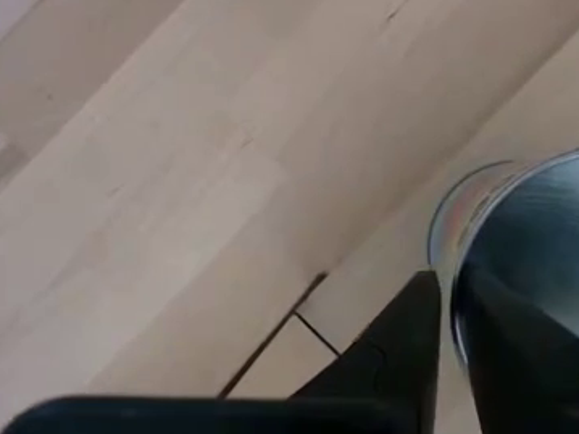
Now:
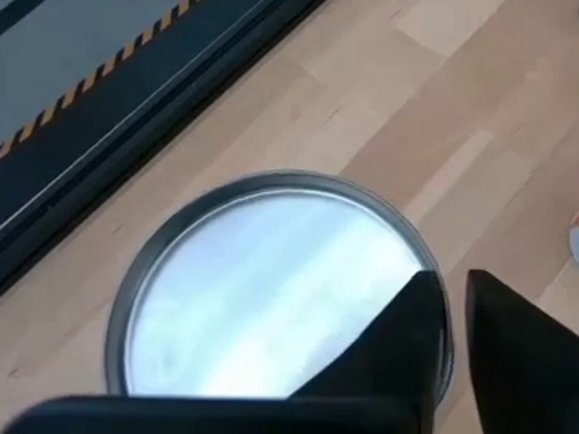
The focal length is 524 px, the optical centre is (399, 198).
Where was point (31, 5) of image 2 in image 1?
out of view
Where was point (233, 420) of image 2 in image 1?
on the gripper
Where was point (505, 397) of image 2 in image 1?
on the gripper
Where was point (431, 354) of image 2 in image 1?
on the gripper
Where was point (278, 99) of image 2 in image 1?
out of view
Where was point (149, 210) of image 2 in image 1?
out of view
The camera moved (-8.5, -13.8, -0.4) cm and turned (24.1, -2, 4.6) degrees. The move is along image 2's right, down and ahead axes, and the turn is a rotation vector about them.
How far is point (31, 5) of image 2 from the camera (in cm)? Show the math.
Match in image 1: out of view, so can't triangulate
Depth ≈ 157.2 cm
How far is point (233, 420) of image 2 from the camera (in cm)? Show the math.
Match in image 1: it moves with the camera, so can't triangulate
Depth ≈ 3.5 cm
